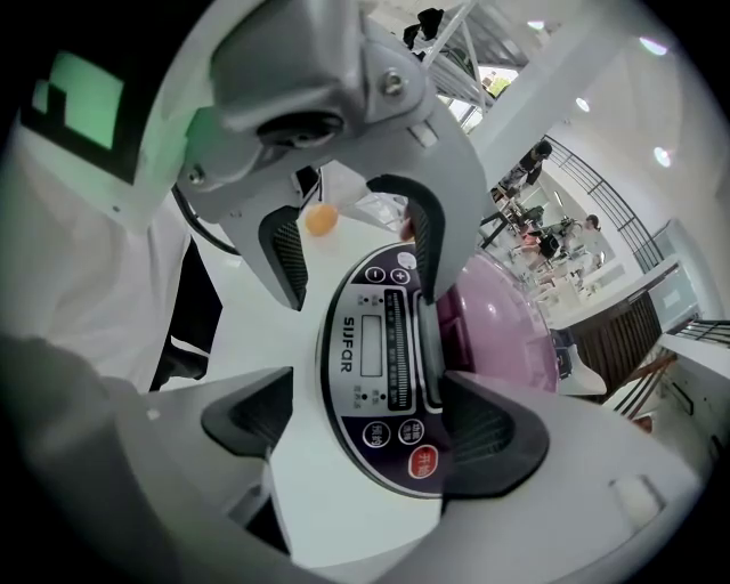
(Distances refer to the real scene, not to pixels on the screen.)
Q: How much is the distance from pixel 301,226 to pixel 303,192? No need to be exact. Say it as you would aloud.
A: three hundred fifty-one millimetres
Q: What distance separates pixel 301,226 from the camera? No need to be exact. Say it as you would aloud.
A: three hundred eighty-nine millimetres
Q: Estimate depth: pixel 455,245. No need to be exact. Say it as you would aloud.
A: ninety-three millimetres
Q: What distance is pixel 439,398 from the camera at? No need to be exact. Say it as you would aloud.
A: ninety-two millimetres
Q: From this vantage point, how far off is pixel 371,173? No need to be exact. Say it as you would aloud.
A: sixty-five millimetres
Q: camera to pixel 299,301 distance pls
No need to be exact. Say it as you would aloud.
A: one hundred thirty-one millimetres
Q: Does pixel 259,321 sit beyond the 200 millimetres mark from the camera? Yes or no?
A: yes
